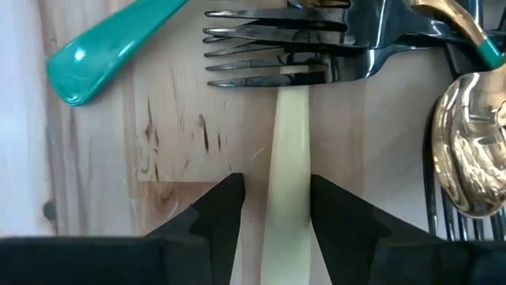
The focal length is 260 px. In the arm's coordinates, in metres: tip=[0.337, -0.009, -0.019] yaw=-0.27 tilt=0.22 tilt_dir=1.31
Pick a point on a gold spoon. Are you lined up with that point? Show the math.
Gold spoon: pixel (467, 150)
Going straight down, the gripper lands at: (276, 185)
Error right in the image ≈ 0.062 m
Error up in the image ≈ 0.019 m
Image right, in the arm's axes = (cos(yaw), sin(yaw)) = (cos(-0.27), sin(-0.27)) = (0.964, -0.267)
Image up, in the arm's axes = (-sin(yaw), cos(yaw)) = (0.267, 0.964)
Move = error right * image right + error up * image up = 0.062 * (0.964, -0.267) + 0.019 * (0.267, 0.964) = (0.065, 0.002) m
Goal = tip + move = (0.337, -0.009) + (0.065, 0.002) = (0.402, -0.007) m
Distance to move = sqrt(0.065^2 + 0.002^2) = 0.065 m
Lined up (within 0.02 m)? 0.065 >= 0.02, so no
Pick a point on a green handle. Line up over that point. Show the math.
Green handle: pixel (103, 51)
Going straight down, the gripper lands at: (276, 185)
Error right in the image ≈ -0.062 m
Error up in the image ≈ 0.052 m
Image right, in the arm's axes = (cos(yaw), sin(yaw)) = (cos(-0.27), sin(-0.27)) = (0.964, -0.267)
Image up, in the arm's axes = (-sin(yaw), cos(yaw)) = (0.267, 0.964)
Move = error right * image right + error up * image up = -0.062 * (0.964, -0.267) + 0.052 * (0.267, 0.964) = (-0.046, 0.067) m
Goal = tip + move = (0.337, -0.009) + (-0.046, 0.067) = (0.291, 0.058) m
Distance to move = sqrt((-0.046)^2 + 0.067^2) = 0.081 m
Already lined up (within 0.02 m)? 0.081 >= 0.02, so no
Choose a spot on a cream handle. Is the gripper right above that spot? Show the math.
Cream handle: pixel (288, 158)
Going straight down, the gripper lands at: (276, 185)
Error right in the image ≈ 0.003 m
Error up in the image ≈ 0.015 m
Image right, in the arm's axes = (cos(yaw), sin(yaw)) = (cos(-0.27), sin(-0.27)) = (0.964, -0.267)
Image up, in the arm's axes = (-sin(yaw), cos(yaw)) = (0.267, 0.964)
Move = error right * image right + error up * image up = 0.003 * (0.964, -0.267) + 0.015 * (0.267, 0.964) = (0.007, 0.014) m
Goal = tip + move = (0.337, -0.009) + (0.007, 0.014) = (0.344, 0.005) m
Distance to move = sqrt(0.007^2 + 0.014^2) = 0.016 m
Lined up (within 0.02 m)? 0.016 < 0.02, so yes
